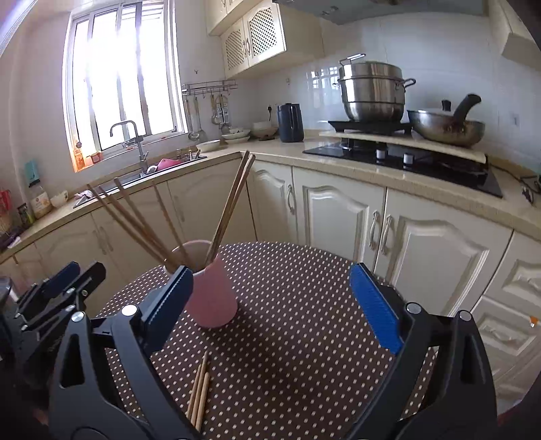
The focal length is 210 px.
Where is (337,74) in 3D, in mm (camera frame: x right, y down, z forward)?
(415, -841, 1071)

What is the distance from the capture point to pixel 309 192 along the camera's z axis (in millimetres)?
829

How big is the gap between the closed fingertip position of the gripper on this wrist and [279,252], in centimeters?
30.8

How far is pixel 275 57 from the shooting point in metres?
1.04

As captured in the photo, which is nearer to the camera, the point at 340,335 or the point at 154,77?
the point at 340,335

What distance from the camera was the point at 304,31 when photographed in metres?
0.91

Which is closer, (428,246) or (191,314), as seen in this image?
(191,314)

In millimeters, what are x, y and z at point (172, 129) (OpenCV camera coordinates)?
(-795, -632, 1455)

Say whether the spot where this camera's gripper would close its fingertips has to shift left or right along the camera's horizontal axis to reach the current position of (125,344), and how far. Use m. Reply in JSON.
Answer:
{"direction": "left", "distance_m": 0.050}

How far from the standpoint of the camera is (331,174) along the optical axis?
0.70 metres

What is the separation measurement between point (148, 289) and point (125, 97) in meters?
1.55

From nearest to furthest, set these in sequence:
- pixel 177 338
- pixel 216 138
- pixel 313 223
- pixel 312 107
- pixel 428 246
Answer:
1. pixel 177 338
2. pixel 428 246
3. pixel 313 223
4. pixel 312 107
5. pixel 216 138

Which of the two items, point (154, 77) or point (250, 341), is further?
point (154, 77)

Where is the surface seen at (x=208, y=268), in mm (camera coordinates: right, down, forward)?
(-78, 74, 240)

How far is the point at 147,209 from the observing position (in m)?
0.90

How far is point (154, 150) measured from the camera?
4.345 feet

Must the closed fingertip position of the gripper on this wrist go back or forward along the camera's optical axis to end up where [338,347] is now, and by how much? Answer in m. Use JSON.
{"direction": "forward", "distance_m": 0.092}

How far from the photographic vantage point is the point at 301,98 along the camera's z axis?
1.39 meters

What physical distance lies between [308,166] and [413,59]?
828mm

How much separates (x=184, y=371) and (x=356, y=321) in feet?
0.84

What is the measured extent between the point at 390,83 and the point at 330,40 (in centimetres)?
70.4

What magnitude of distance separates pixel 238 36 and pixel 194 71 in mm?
453

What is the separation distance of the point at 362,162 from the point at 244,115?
1.33m

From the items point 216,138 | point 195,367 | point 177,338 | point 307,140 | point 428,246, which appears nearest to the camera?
point 195,367

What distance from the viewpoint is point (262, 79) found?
1.59 meters

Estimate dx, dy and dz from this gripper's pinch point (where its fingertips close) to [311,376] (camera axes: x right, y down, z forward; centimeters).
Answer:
(4.7, 16.9, 6.0)

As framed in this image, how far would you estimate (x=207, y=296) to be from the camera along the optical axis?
247mm
